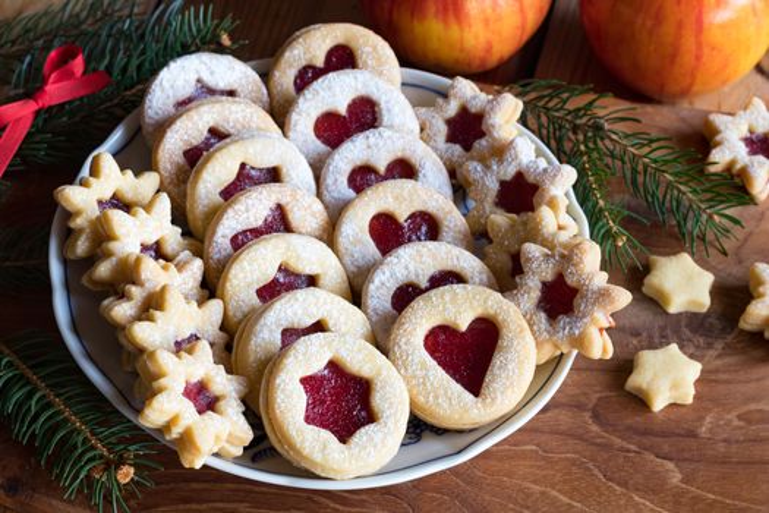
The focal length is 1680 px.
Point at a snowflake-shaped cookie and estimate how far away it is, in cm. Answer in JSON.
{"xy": [194, 403], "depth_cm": 59.3}
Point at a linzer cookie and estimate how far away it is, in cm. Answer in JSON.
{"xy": [334, 406], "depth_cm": 60.2}
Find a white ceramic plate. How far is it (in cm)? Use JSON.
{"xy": [264, 456], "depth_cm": 61.6}
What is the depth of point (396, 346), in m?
0.615
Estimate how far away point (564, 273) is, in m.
0.626
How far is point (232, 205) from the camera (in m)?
0.640
